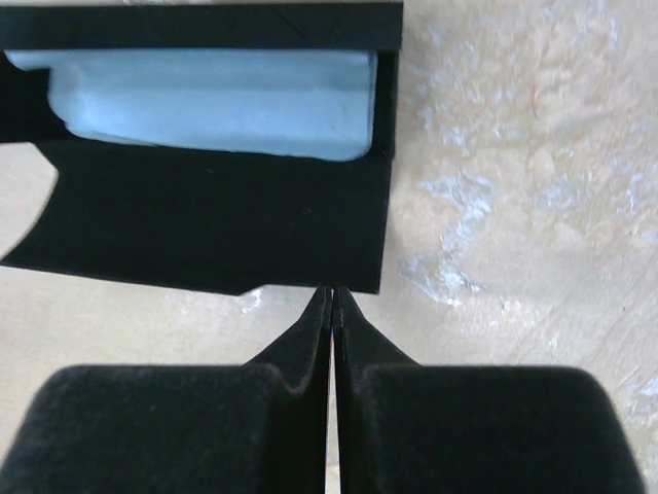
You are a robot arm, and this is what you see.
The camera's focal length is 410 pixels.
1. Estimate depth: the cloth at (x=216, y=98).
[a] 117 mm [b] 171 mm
[b]
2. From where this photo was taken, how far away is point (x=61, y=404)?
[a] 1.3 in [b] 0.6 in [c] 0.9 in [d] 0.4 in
[a]
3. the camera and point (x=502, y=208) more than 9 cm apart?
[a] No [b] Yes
[b]
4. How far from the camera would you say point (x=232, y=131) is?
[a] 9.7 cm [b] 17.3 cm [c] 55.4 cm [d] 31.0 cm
[b]
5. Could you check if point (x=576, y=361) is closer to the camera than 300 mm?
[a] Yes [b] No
[a]
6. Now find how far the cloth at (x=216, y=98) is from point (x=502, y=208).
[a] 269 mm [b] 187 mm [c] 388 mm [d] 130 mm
[d]
